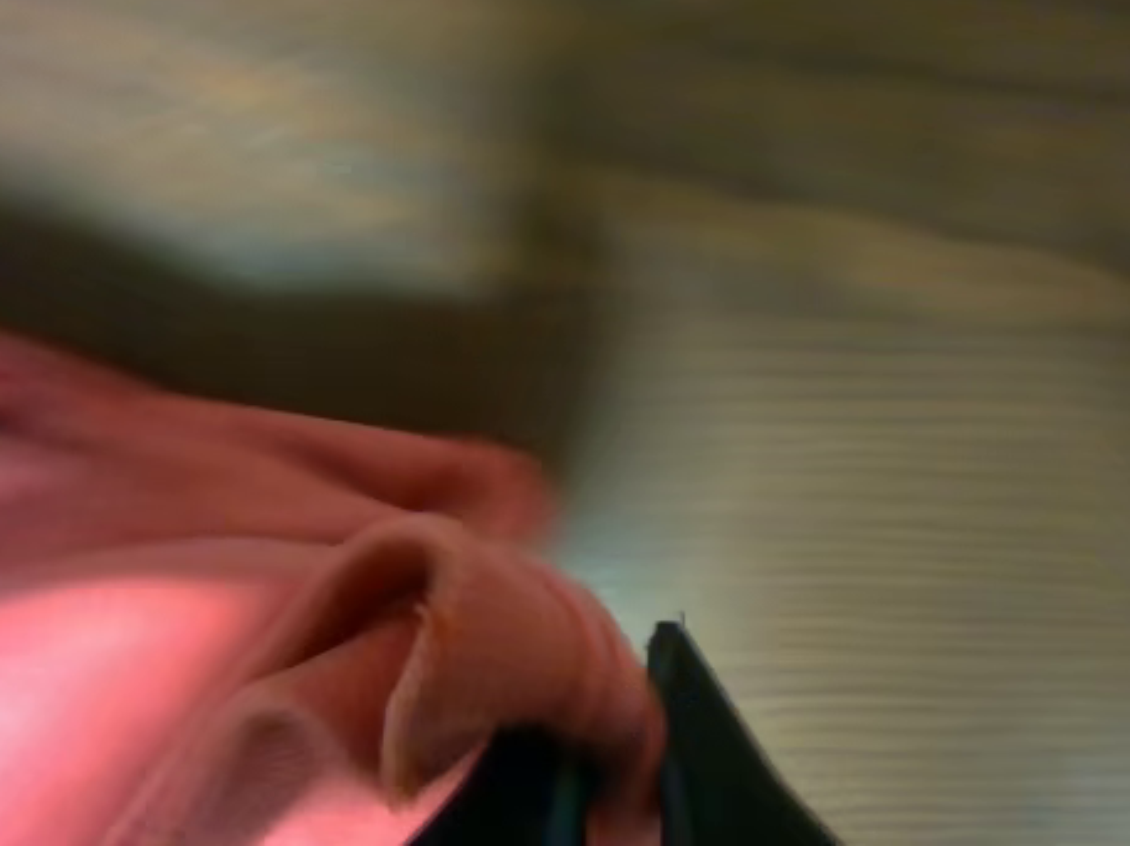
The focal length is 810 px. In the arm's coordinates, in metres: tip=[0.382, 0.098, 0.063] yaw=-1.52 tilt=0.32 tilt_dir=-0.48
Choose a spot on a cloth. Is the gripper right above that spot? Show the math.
Cloth: at (206, 619)
Where the gripper would land: (556, 510)
Gap right in the image ≈ -0.066 m
Gap up in the image ≈ -0.015 m
Image right, in the arm's axes = (cos(yaw), sin(yaw)) = (cos(-1.52), sin(-1.52)) = (0.051, -0.999)
Image up, in the arm's axes = (-sin(yaw), cos(yaw)) = (0.999, 0.051)
Move = gap right · image right + gap up · image up = -0.066 · (0.051, -0.999) + (-0.015) · (0.999, 0.051) = (-0.018, 0.065) m
Target = tip + move = (0.382, 0.098) + (-0.018, 0.065) = (0.364, 0.163) m
Length of the move = √((-0.018)² + 0.065²) = 0.067 m
Lined up (within 0.02 m)? 0.067 ≥ 0.02, so no
